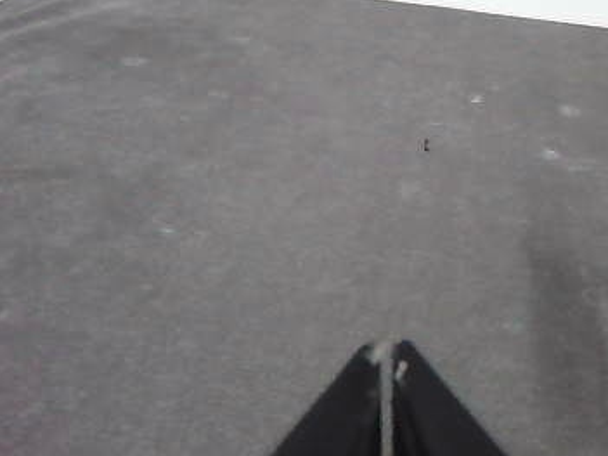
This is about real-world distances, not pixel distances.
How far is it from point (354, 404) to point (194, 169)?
344 millimetres

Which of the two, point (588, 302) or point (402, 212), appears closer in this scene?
point (588, 302)

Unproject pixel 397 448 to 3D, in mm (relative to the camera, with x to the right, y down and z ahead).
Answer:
(13, 31, 111)

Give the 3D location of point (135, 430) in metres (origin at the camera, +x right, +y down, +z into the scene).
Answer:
(-0.057, 0.069, 0.283)

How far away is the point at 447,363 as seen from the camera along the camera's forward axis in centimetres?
31.4

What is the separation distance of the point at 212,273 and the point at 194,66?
237mm

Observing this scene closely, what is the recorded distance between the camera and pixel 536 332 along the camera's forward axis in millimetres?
331

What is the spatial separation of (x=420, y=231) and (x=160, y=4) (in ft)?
1.225

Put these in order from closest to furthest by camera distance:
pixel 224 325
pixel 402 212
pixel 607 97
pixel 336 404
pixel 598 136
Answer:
pixel 336 404 < pixel 224 325 < pixel 402 212 < pixel 598 136 < pixel 607 97

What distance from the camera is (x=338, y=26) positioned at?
2.100ft

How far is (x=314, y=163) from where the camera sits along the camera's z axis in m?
0.445

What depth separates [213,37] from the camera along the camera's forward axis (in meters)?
0.605

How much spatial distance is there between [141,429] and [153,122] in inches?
9.40

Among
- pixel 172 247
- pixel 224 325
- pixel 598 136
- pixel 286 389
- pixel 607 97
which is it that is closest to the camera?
pixel 286 389

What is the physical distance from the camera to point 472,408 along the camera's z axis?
11.58 inches

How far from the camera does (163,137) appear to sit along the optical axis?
463 millimetres

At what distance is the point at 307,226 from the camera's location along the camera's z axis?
1.285ft

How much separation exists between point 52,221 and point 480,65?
34.2 centimetres

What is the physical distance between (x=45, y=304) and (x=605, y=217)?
278mm

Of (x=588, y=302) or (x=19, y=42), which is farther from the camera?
(x=19, y=42)

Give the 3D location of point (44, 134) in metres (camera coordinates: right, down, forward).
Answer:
(-0.145, -0.053, 0.461)

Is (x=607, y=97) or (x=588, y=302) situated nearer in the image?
(x=588, y=302)

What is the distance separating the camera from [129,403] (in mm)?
294
